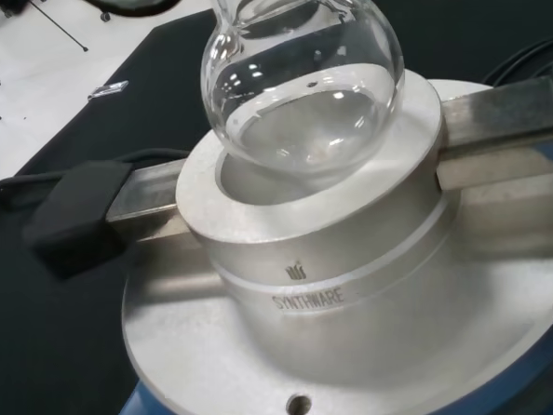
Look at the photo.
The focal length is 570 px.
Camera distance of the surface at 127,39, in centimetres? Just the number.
325
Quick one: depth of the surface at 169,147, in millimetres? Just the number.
455
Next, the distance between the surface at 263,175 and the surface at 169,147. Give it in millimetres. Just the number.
304
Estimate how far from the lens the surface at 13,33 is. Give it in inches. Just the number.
168
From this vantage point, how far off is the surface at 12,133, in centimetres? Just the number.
282
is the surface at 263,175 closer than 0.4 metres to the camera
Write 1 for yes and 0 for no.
1
